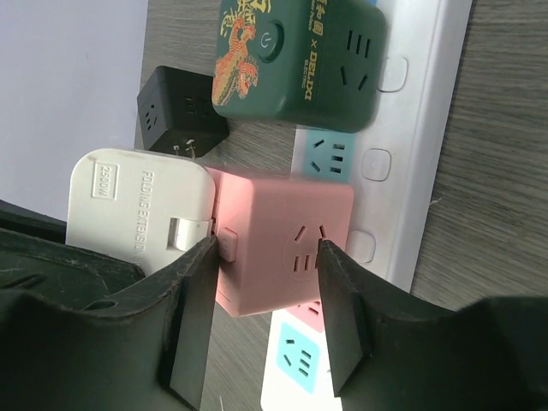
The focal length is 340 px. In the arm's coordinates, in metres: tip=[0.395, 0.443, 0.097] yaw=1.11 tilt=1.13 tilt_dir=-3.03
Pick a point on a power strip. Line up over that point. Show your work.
Power strip: pixel (389, 162)
Spot straight below the gripper: (268, 245)
Error right in the image ≈ 0.030 m
Error up in the image ≈ 0.038 m
Image right, in the arm's axes = (cos(yaw), sin(yaw)) = (cos(1.11), sin(1.11)) = (0.445, 0.896)
Image up, in the arm's axes = (-sin(yaw), cos(yaw)) = (-0.896, 0.445)
Move = error right * image right + error up * image up = 0.030 * (0.445, 0.896) + 0.038 * (-0.896, 0.445) = (-0.021, 0.044) m
Goal = tip + move = (0.395, 0.443) + (-0.021, 0.044) = (0.374, 0.487) m
Distance to move = sqrt((-0.021)^2 + 0.044^2) = 0.049 m
Lined up already (within 0.02 m)? 0.049 >= 0.02, so no
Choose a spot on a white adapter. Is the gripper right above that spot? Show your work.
White adapter: pixel (141, 205)
Spot straight below the gripper: (268, 245)
Error right in the image ≈ -0.027 m
Error up in the image ≈ 0.017 m
Image right, in the arm's axes = (cos(yaw), sin(yaw)) = (cos(1.11), sin(1.11)) = (0.445, 0.896)
Image up, in the arm's axes = (-sin(yaw), cos(yaw)) = (-0.896, 0.445)
Move = error right * image right + error up * image up = -0.027 * (0.445, 0.896) + 0.017 * (-0.896, 0.445) = (-0.027, -0.017) m
Goal = tip + move = (0.395, 0.443) + (-0.027, -0.017) = (0.368, 0.426) m
Distance to move = sqrt((-0.027)^2 + (-0.017)^2) = 0.032 m
Lined up (within 0.02 m)? 0.032 >= 0.02, so no
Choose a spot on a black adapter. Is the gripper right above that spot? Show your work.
Black adapter: pixel (181, 124)
Spot straight below the gripper: (268, 245)
Error right in the image ≈ -0.140 m
Error up in the image ≈ 0.080 m
Image right, in the arm's axes = (cos(yaw), sin(yaw)) = (cos(1.11), sin(1.11)) = (0.445, 0.896)
Image up, in the arm's axes = (-sin(yaw), cos(yaw)) = (-0.896, 0.445)
Move = error right * image right + error up * image up = -0.140 * (0.445, 0.896) + 0.080 * (-0.896, 0.445) = (-0.134, -0.090) m
Goal = tip + move = (0.395, 0.443) + (-0.134, -0.090) = (0.261, 0.353) m
Distance to move = sqrt((-0.134)^2 + (-0.090)^2) = 0.161 m
Lined up (within 0.02 m)? 0.161 >= 0.02, so no
